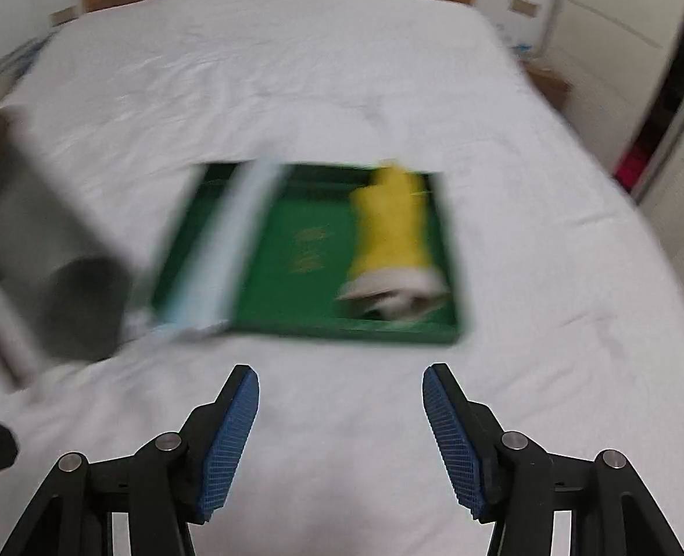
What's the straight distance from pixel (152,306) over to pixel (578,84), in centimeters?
171.0
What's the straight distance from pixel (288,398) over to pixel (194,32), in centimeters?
106.1
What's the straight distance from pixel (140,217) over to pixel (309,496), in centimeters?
33.5
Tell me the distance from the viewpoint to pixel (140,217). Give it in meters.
0.363
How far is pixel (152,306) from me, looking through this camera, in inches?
11.6
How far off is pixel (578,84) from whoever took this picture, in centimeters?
115.1
